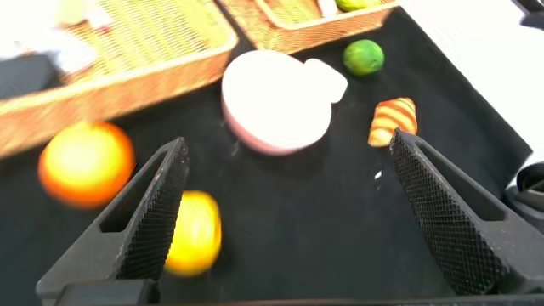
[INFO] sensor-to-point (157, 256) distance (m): 0.089
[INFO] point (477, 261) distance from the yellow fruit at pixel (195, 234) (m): 0.218
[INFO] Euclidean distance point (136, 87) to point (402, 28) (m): 0.712
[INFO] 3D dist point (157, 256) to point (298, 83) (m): 0.336
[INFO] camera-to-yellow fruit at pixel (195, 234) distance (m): 0.248
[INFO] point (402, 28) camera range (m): 0.732
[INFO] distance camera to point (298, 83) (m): 0.388
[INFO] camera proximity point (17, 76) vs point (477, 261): point (477, 261)
